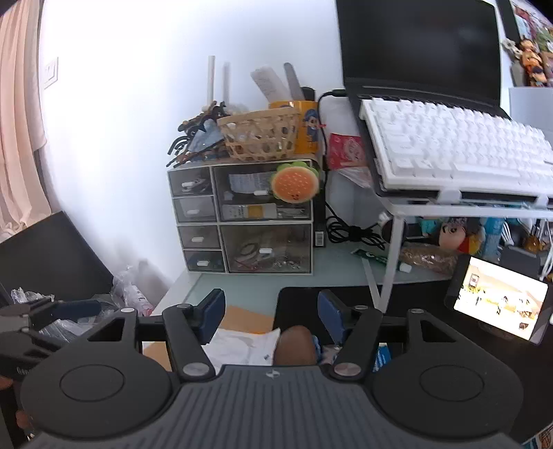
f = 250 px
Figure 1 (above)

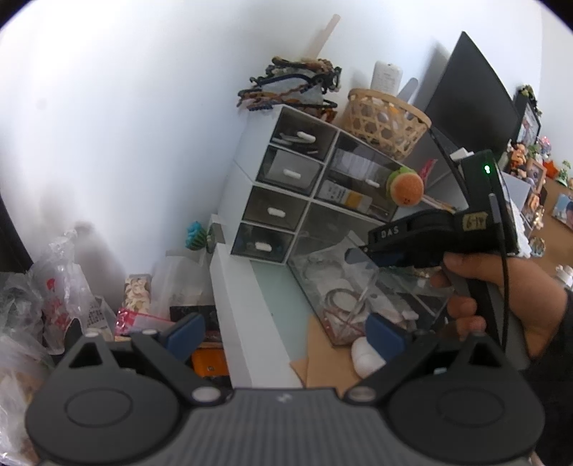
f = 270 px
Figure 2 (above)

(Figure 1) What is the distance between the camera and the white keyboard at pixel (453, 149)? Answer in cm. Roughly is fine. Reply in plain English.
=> The camera is separated from the white keyboard at pixel (453, 149) by 22 cm.
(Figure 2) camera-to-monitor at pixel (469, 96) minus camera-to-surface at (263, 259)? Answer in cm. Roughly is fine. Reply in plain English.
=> The depth gap between the surface at (263, 259) and the farther monitor at pixel (469, 96) is 6 cm.
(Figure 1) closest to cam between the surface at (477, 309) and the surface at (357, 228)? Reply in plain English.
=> When the surface at (477, 309) and the surface at (357, 228) are compared by distance to the camera, the closer is the surface at (477, 309).
